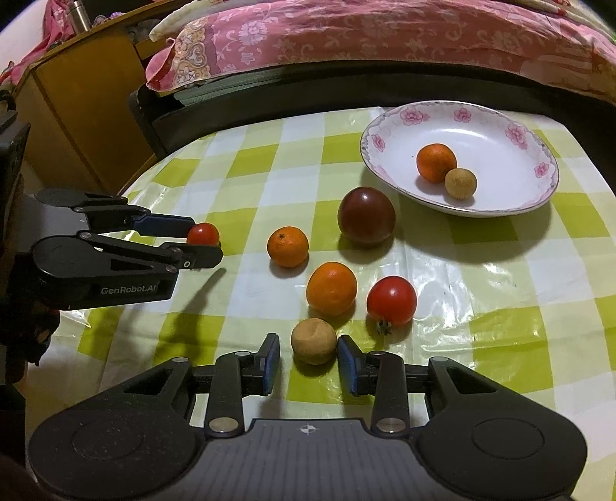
Report the depth value at the dark plum-coloured fruit at pixel (x=366, y=215). [cm] Number only. 19.0
Wider than 2 centimetres? I mean the dark plum-coloured fruit at pixel (x=366, y=215). Return a boolean. true
What distance is the small tan fruit at pixel (x=314, y=340) from the camera at? [cm] Number only. 15.3
How far away from the viewer does the white floral plate sit? [cm] Number only. 18.6
